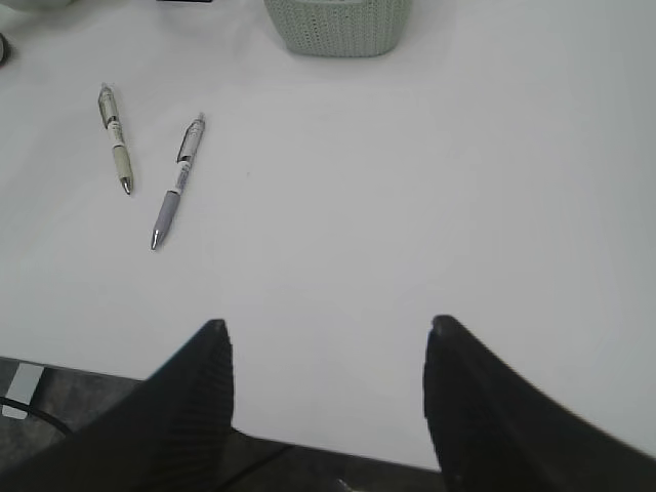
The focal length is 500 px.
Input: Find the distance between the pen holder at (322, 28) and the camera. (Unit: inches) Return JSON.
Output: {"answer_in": 18.9}
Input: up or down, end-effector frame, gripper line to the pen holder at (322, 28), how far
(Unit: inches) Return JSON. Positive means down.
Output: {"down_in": -1.8}
